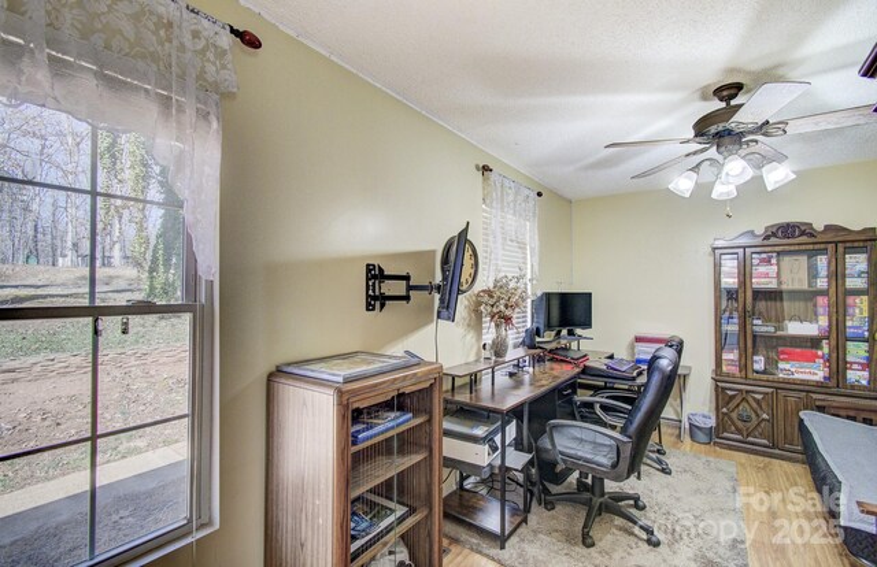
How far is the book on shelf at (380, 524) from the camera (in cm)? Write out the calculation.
Edges: (350, 556), (410, 510)
True size ≈ 32.5 cm
Size in the image = sqrt((410 - 350)^2 + (556 - 510)^2) = 76 px
Focal length ≈ 390 px
Depth = focal length * true size / size in the image = 390 * 32.5 / 76 = 166.8 cm
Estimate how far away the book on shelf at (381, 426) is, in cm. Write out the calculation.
Edges: (350, 441), (412, 413)
True size ≈ 28.7 cm
Size in the image = sqrt((412 - 350)^2 + (441 - 413)^2) = 68 px
Depth = focal length * true size / size in the image = 390 * 28.7 / 68 = 164.6 cm
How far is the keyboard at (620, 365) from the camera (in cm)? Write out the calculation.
Edges: (604, 363), (640, 368)
True size ≈ 31.6 cm
Size in the image = sqrt((640 - 604)^2 + (368 - 363)^2) = 36 px
Depth = focal length * true size / size in the image = 390 * 31.6 / 36 = 342.3 cm
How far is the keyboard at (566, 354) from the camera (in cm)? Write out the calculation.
Edges: (548, 353), (588, 356)
True size ≈ 36.4 cm
Size in the image = sqrt((588 - 548)^2 + (356 - 353)^2) = 40 px
Depth = focal length * true size / size in the image = 390 * 36.4 / 40 = 354.9 cm
